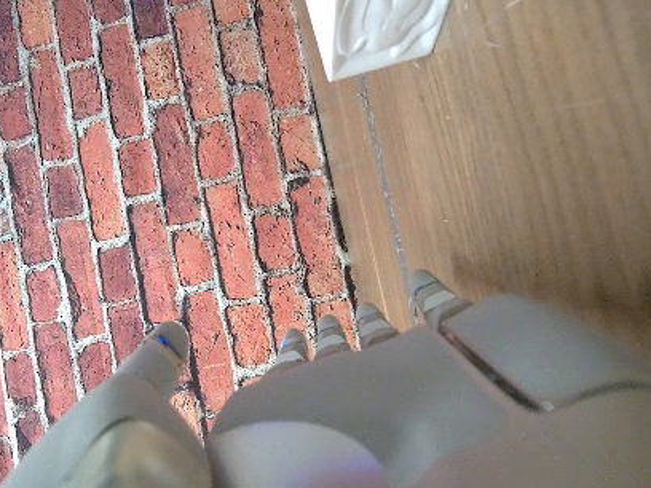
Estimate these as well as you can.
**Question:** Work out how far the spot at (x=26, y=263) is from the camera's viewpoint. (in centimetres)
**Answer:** Roughly 54.4 cm.

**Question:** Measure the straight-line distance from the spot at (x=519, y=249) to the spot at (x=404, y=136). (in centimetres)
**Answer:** About 11.9 cm apart.

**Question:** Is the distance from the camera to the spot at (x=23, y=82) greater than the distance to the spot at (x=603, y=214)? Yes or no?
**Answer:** Yes.

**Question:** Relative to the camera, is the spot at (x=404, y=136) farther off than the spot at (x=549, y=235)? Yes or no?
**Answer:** Yes.

